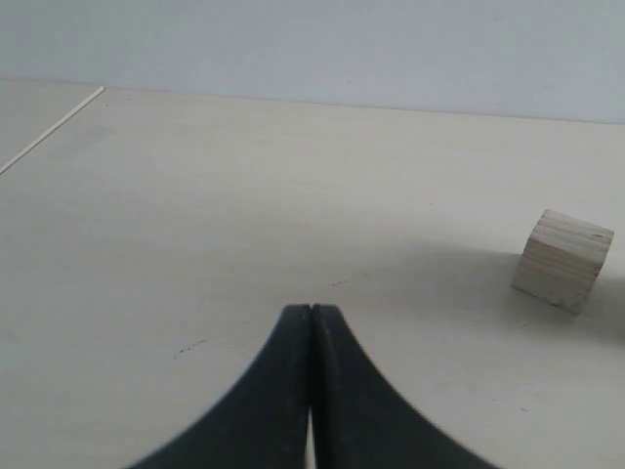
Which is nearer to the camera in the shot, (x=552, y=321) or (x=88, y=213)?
(x=552, y=321)

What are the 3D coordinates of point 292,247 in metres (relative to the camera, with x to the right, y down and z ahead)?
(-0.016, 0.030, 0.415)

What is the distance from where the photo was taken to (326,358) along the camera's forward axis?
0.090 metres

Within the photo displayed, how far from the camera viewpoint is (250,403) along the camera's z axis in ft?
0.244

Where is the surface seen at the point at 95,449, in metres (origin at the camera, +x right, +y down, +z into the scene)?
(-0.119, 0.131, 0.269)

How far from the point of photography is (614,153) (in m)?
0.571

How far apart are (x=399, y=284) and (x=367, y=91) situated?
35.2 centimetres

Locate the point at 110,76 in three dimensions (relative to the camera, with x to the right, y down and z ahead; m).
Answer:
(-0.280, -0.191, 0.680)

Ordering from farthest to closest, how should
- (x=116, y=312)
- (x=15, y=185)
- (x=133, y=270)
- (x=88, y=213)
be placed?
(x=15, y=185) > (x=88, y=213) > (x=133, y=270) > (x=116, y=312)

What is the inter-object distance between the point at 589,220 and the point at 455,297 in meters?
0.186

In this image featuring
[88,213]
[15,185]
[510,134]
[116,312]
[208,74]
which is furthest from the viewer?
[208,74]

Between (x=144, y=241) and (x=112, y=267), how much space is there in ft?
0.117

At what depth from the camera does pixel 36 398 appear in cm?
29.4

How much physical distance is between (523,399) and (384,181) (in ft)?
0.854

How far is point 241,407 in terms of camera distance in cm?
7.3

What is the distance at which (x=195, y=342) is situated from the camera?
33.0cm

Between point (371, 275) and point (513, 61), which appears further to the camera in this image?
point (513, 61)

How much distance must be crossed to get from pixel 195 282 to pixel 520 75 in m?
0.494

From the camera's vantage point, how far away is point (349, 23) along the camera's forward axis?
1.984ft

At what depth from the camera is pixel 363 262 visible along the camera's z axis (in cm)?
40.2

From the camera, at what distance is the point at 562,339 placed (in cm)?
34.0

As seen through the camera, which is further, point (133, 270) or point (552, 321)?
point (133, 270)

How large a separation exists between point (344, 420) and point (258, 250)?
34.4cm
